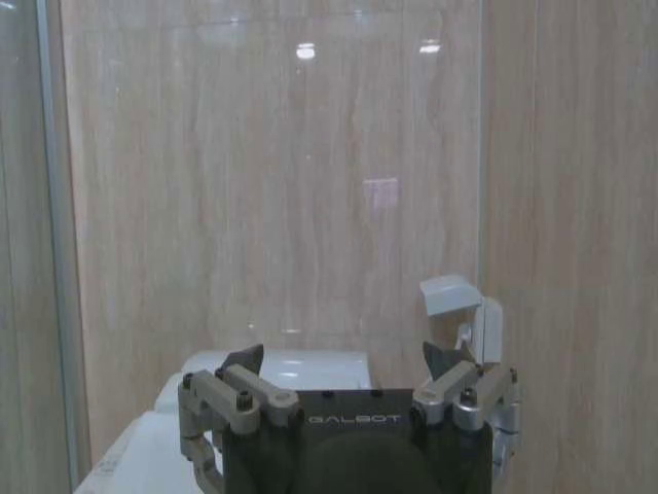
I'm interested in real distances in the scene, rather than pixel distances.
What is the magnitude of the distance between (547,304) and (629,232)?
0.173m

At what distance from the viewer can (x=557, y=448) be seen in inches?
19.36

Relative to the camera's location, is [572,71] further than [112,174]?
No

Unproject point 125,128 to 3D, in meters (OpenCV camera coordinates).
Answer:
(-0.536, -0.241, 0.869)

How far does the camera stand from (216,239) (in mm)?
860

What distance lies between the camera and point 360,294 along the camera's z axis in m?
0.839

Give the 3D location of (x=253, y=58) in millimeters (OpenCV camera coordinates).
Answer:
(-193, -361, 831)

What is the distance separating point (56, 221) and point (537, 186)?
1104 millimetres

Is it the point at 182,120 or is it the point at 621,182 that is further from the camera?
the point at 182,120

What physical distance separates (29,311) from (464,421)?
41.59 inches

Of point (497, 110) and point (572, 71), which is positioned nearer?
point (572, 71)

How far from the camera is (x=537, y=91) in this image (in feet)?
1.803

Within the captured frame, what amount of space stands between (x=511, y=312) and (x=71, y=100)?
1129 mm

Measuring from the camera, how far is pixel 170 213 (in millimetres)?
868

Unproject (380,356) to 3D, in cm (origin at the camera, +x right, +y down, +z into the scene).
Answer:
(12.7, 20.0, 84.2)

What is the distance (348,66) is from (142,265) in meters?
0.659

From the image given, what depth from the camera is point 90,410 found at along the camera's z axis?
3.017ft

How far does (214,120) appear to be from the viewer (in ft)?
2.766

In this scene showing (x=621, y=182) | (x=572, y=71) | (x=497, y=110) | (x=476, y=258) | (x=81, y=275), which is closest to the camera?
(x=621, y=182)

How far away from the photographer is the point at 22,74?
792 mm

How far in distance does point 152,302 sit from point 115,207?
21.2 cm

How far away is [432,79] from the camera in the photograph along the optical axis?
800 mm

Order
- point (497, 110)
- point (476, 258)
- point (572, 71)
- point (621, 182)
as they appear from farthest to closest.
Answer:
point (476, 258) > point (497, 110) > point (572, 71) > point (621, 182)
